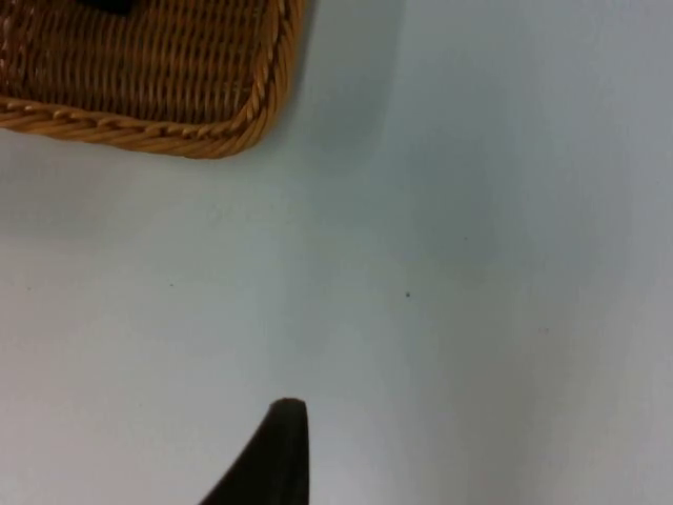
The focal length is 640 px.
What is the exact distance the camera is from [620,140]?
353 millimetres

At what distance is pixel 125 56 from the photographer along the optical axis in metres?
0.360

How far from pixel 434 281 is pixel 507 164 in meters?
0.077

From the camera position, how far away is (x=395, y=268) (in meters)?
0.346

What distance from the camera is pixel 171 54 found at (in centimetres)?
36.0

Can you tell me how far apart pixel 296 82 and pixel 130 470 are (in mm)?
230

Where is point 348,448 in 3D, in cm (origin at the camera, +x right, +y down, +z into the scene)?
(0.7, 9.1, 32.9)

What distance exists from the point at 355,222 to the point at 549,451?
0.154 m

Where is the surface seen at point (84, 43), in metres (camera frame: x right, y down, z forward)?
(-0.140, -0.127, 0.362)

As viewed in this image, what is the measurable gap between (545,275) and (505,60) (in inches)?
4.91

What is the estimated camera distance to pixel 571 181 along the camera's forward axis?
350 millimetres

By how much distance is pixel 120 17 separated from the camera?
36.6 cm

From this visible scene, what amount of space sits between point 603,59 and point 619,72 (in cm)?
1.2

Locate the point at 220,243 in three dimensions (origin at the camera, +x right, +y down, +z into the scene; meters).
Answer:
(-0.063, -0.015, 0.354)

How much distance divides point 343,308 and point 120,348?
0.398 ft

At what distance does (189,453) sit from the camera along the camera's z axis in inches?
13.11

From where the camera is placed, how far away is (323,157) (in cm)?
36.0

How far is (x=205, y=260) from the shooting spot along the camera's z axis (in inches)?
13.87
